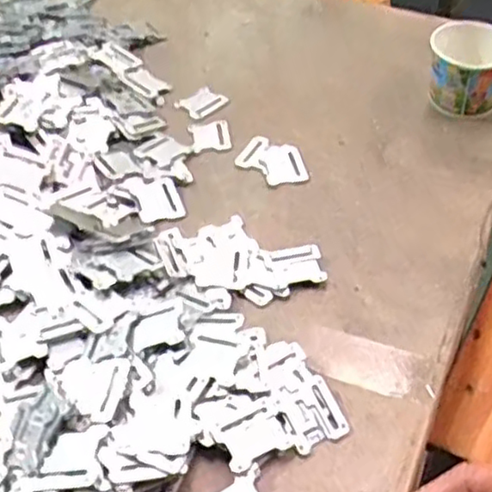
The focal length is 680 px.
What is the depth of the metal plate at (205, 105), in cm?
79.6
